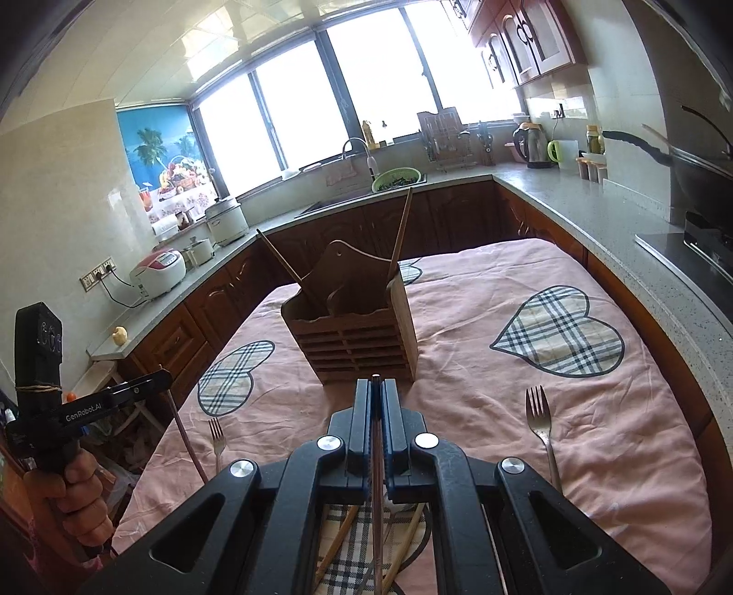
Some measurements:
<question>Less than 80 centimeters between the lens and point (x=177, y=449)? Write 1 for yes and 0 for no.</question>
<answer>1</answer>
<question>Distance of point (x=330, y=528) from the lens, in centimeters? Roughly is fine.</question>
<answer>21 centimeters</answer>
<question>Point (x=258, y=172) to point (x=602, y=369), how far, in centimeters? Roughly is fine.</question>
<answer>275 centimeters</answer>
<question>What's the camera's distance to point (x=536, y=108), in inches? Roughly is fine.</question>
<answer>48 inches</answer>
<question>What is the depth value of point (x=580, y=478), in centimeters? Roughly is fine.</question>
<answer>17 centimeters</answer>
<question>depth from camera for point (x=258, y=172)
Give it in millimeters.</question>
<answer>2223 millimeters</answer>
